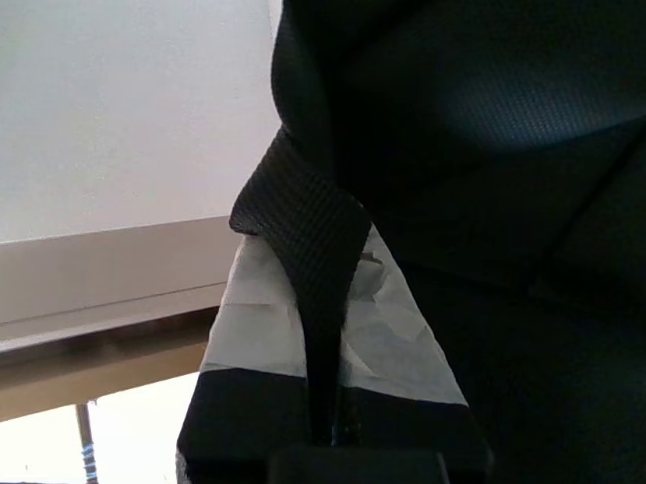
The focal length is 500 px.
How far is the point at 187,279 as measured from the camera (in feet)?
1.986

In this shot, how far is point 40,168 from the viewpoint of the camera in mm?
493

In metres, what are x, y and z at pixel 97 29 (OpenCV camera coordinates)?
(-0.248, -0.236, 0.520)

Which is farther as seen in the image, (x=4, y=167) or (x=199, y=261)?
(x=199, y=261)

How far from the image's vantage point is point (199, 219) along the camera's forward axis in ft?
1.970

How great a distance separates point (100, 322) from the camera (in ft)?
1.975

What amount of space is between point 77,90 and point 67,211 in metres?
0.132

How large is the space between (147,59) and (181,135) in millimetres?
94

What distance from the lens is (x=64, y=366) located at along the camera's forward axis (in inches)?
25.64

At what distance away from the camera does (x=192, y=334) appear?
2.495ft

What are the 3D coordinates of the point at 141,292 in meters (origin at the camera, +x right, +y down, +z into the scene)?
(-0.215, 0.059, 0.573)

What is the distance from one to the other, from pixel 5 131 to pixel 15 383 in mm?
340

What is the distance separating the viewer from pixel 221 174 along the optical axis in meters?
0.612

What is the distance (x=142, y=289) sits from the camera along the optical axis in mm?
573

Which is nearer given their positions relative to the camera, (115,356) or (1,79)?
(1,79)

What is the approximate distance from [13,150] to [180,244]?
0.689 feet
